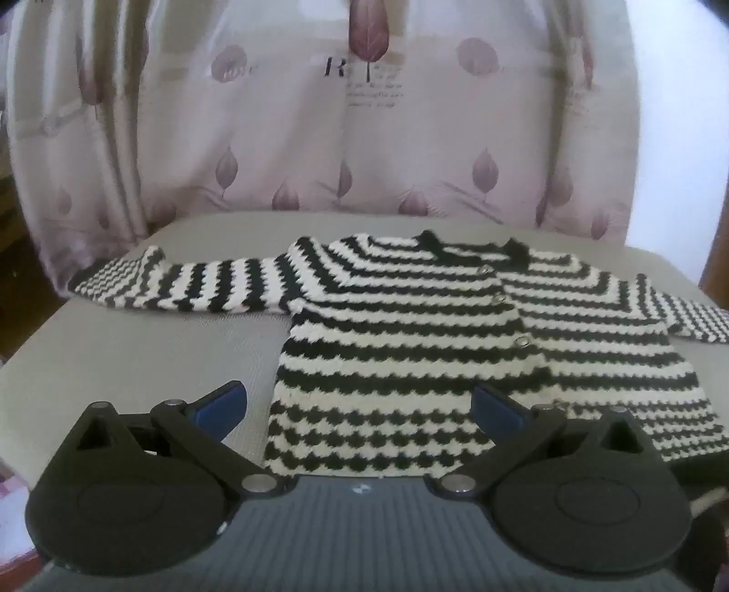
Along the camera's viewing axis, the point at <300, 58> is 480 mm out.
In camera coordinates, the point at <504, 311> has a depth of 331 mm.
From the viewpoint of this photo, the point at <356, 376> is 257 mm away.
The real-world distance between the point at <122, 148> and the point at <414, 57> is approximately 584 mm.
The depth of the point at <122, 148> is 494 mm.
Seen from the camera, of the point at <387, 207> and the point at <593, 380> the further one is the point at <387, 207>.
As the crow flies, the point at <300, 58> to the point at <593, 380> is 645 mm.
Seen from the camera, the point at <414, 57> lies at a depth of 468 mm.
